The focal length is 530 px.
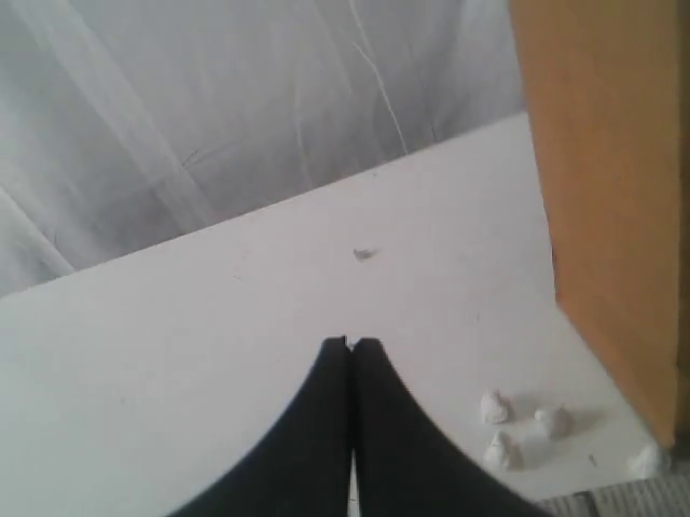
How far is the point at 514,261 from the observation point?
0.396 metres

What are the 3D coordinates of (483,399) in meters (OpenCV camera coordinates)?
(0.083, 0.098, 0.316)

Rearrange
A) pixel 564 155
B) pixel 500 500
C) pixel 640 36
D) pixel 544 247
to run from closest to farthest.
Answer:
pixel 500 500, pixel 640 36, pixel 564 155, pixel 544 247

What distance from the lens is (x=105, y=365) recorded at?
48.1 centimetres

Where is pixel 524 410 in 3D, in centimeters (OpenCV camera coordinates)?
(10.2, 9.9, 30.1)

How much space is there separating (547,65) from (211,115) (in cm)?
46.2

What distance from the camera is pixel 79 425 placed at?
0.425m

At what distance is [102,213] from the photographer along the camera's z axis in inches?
26.85

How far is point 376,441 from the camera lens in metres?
0.076

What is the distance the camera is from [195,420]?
38.7 centimetres

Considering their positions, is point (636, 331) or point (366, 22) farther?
point (366, 22)

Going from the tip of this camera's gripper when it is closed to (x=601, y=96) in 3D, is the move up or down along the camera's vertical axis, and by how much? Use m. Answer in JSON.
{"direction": "up", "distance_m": 0.079}

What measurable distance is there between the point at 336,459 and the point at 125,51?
59.8cm

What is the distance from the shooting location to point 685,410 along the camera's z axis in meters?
0.225

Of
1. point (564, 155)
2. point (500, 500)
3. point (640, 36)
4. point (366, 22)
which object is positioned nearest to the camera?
point (500, 500)

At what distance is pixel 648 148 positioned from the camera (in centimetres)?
16.5

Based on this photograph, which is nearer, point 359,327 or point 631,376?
point 631,376

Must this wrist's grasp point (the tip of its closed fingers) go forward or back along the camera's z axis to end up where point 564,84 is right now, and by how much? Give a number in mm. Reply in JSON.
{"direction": "forward", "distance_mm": 88}

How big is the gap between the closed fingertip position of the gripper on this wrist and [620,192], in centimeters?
13.5

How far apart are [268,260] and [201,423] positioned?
18.3cm

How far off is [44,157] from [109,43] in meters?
0.171

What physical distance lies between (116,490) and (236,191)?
0.378 m

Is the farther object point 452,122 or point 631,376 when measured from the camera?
point 452,122

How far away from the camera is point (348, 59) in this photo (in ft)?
1.865

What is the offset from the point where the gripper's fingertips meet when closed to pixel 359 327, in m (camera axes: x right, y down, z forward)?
(0.010, 0.039, 0.283)

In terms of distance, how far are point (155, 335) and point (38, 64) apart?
334 mm

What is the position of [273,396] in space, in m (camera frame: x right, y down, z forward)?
(-0.050, 0.115, 0.378)
